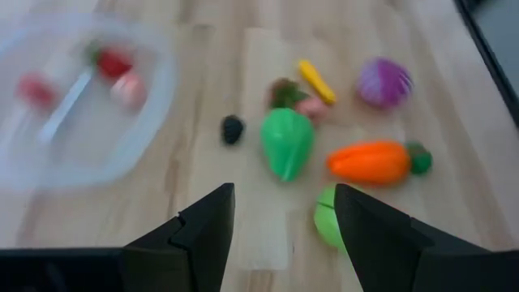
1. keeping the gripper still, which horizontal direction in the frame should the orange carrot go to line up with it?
left
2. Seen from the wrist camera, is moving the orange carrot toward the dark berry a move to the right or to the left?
left
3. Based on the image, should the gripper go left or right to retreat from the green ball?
left
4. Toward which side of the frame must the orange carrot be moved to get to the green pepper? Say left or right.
left
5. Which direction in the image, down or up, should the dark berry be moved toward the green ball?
down
